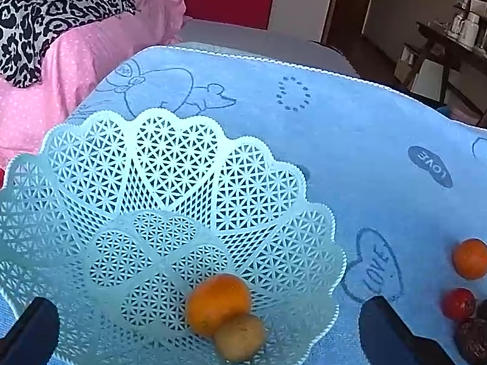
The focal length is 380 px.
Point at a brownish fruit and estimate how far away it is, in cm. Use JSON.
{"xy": [239, 337], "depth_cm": 18.3}
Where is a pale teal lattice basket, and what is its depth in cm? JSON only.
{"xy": [64, 212], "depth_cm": 24.8}
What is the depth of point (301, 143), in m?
0.408
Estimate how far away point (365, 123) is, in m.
0.468
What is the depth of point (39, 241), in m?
0.219
